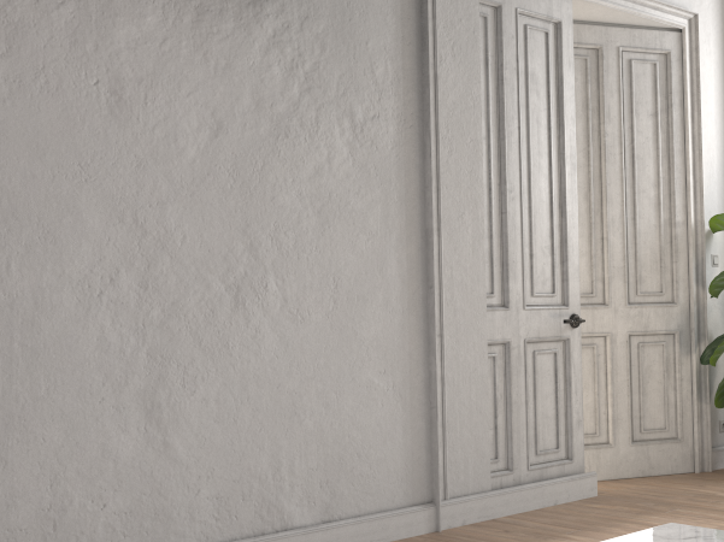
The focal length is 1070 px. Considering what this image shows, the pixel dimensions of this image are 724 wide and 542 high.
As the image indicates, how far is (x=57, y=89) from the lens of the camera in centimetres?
404

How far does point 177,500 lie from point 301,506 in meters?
0.61

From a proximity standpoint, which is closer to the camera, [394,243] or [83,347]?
[83,347]

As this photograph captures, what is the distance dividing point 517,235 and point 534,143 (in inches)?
21.2

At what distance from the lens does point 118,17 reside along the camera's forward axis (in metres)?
4.21

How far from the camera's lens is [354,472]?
4844 millimetres

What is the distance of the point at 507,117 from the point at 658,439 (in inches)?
92.0

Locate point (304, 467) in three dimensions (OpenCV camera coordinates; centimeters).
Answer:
(-25, 86, 467)

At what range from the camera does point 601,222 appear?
21.3 feet

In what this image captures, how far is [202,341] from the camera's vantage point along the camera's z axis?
4382 mm

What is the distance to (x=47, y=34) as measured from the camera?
13.2 ft

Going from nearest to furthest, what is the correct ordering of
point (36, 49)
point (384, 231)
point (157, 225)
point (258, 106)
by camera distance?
1. point (36, 49)
2. point (157, 225)
3. point (258, 106)
4. point (384, 231)

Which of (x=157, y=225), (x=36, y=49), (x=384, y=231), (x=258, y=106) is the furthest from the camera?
(x=384, y=231)

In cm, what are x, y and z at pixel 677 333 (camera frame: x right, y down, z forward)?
(199, 39, 659)

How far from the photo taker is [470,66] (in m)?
5.43

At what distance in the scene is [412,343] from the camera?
5099 millimetres

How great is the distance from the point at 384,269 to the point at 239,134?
96 centimetres

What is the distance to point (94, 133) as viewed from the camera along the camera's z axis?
13.5 feet

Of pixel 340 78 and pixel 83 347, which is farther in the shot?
pixel 340 78

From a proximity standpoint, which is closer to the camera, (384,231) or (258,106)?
(258,106)

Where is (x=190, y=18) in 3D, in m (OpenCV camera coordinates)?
(-0.69, -1.02, 4.41)

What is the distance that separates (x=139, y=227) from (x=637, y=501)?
3.11 metres

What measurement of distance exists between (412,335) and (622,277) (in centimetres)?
196
